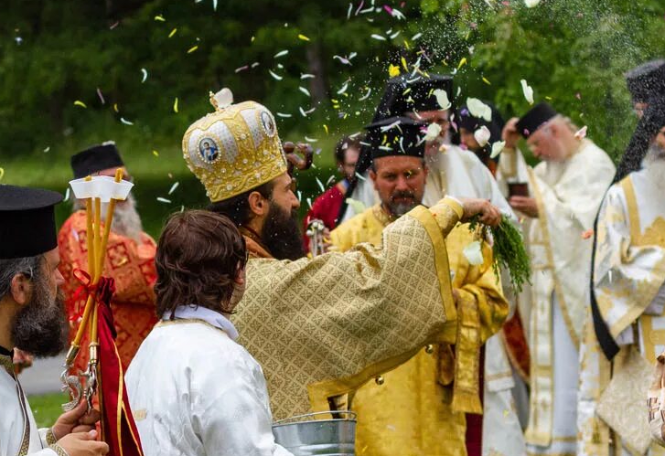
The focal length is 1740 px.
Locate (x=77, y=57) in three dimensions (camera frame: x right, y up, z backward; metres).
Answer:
(-3.09, 2.07, -21.11)

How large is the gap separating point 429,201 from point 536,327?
11.2 feet

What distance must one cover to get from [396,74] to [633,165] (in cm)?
254

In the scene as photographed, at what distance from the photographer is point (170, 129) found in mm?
18879

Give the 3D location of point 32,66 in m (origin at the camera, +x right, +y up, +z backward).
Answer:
(-3.72, 2.01, -21.62)

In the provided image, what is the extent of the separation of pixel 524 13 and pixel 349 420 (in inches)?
113

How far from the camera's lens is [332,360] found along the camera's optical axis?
556cm

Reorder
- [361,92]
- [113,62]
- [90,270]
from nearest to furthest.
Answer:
[90,270] → [361,92] → [113,62]

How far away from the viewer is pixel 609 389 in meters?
8.97

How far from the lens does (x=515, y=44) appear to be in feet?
38.1

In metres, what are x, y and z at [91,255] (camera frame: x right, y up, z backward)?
(-0.58, -0.07, -4.16)

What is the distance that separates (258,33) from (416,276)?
448 inches

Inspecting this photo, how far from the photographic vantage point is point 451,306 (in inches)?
226

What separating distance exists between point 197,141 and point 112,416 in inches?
57.9

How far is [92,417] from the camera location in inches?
168

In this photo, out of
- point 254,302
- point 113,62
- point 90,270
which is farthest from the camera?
point 113,62

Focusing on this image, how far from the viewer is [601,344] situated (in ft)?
29.3

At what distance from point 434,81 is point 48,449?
11.4 ft

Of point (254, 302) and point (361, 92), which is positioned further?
point (361, 92)

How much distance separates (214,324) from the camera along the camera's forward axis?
479cm

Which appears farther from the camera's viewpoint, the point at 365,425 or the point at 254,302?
the point at 365,425

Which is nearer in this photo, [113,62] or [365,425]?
[365,425]

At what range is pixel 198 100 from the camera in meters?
20.2
